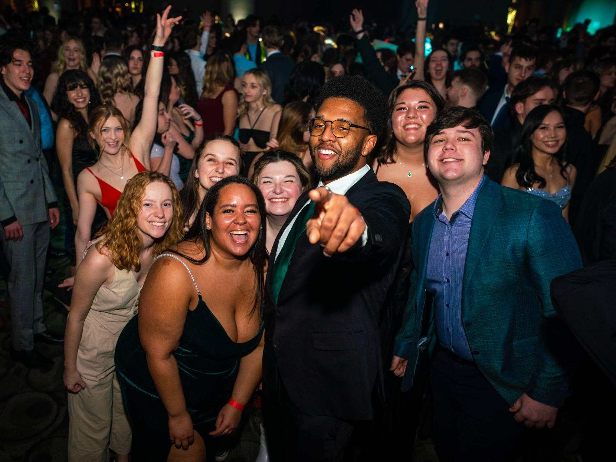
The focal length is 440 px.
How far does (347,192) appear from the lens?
1.66 meters

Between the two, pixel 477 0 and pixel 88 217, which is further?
pixel 477 0

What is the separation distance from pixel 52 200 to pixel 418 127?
8.59ft

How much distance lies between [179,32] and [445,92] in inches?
244

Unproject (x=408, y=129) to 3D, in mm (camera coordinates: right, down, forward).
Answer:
(569, -582, 2535)

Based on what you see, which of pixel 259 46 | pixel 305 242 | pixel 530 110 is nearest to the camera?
pixel 305 242

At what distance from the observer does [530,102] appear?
136 inches

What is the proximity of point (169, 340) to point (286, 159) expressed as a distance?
1116 millimetres

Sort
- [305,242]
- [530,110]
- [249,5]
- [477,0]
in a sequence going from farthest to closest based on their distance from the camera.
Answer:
[477,0] > [249,5] > [530,110] > [305,242]

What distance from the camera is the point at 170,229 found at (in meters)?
2.26

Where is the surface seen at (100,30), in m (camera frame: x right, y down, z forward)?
(-4.96, -4.79, 10.13)

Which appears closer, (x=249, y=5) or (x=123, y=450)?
(x=123, y=450)

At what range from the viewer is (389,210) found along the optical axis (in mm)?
1460

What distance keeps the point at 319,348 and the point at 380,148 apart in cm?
150

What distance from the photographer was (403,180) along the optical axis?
269cm

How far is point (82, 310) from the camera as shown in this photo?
6.36 ft

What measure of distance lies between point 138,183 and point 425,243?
1.40 m

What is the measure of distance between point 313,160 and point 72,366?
4.88ft

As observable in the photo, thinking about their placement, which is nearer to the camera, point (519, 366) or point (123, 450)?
point (519, 366)

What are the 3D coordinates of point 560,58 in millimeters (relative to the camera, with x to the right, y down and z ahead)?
(3494, -2388, 6247)

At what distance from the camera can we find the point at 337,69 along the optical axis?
5634 mm

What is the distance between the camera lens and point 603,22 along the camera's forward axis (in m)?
20.5

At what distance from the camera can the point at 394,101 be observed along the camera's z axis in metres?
2.65
